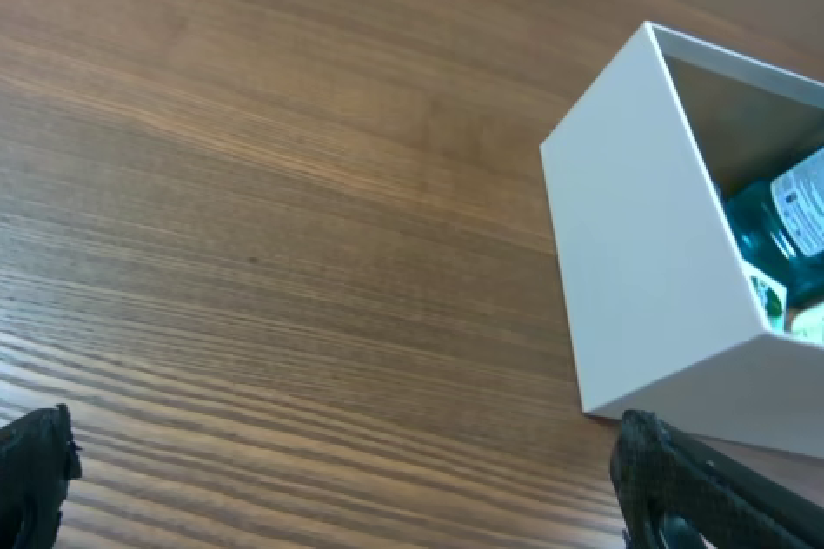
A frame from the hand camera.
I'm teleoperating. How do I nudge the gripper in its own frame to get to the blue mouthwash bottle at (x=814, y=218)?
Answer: Right 0.275 meters, down 0.061 meters, forward 0.229 meters.
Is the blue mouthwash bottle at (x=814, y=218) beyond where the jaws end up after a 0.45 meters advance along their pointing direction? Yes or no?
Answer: No.
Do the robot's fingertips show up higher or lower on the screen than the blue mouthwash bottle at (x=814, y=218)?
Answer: Lower.
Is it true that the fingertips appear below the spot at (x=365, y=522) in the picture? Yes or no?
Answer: No.
